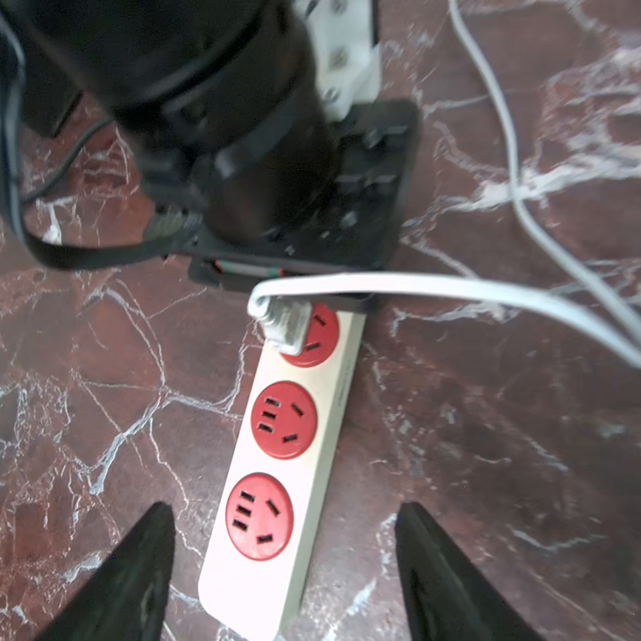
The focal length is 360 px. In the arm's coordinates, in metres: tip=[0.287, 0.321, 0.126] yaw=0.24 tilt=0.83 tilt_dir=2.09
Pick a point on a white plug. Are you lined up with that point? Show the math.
White plug: at (287, 325)
Spot straight below the gripper: (347, 484)
Offset right in the picture ≈ -0.018 m
Offset up in the picture ≈ 0.070 m
Picture right, in the arm's axes = (cos(yaw), sin(yaw)) = (cos(0.24), sin(0.24)) = (0.971, 0.238)
Picture up, in the arm's axes = (-sin(yaw), cos(yaw)) = (-0.238, 0.971)
Move = offset right × picture right + offset up × picture up = -0.018 × (0.971, 0.238) + 0.070 × (-0.238, 0.971) = (-0.034, 0.064) m
Target = tip + move = (0.287, 0.321) + (-0.034, 0.064) = (0.253, 0.385) m
Length of the move = √((-0.034)² + 0.064²) = 0.072 m
Lined up (within 0.02 m)? 0.072 ≥ 0.02, so no
